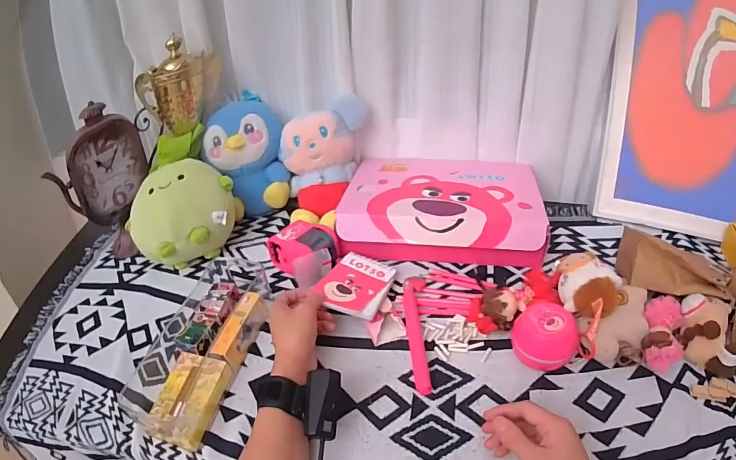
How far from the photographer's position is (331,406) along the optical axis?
40.7cm

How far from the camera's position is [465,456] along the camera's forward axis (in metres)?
0.395

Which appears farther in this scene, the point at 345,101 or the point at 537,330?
the point at 345,101

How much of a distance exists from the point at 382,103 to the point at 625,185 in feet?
1.483

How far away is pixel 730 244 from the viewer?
22.62 inches

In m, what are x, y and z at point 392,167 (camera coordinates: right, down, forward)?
(0.040, -0.109, 0.765)

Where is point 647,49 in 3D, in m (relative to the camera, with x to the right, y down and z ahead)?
(0.459, -0.345, 0.612)

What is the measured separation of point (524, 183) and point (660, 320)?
0.323m

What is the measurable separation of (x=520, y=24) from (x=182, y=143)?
578 millimetres

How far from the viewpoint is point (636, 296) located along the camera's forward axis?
48.8 cm

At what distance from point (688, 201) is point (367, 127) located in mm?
600

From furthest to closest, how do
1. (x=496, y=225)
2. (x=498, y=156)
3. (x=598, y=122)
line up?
1. (x=498, y=156)
2. (x=598, y=122)
3. (x=496, y=225)

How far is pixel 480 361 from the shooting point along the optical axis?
0.491m

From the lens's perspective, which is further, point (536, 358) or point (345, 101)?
point (345, 101)

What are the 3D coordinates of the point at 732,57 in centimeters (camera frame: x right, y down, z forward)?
(60.9, -35.4, 53.7)

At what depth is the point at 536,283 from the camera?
0.537 metres

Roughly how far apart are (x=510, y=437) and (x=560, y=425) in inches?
1.93

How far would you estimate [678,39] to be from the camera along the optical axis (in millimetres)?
580

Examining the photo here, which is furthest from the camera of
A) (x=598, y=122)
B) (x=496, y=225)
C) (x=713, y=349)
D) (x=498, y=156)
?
(x=498, y=156)

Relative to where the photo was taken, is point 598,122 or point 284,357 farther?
point 598,122

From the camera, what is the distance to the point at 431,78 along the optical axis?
702 mm

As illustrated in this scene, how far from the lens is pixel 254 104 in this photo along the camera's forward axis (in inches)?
29.12

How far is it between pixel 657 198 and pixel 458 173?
0.365m
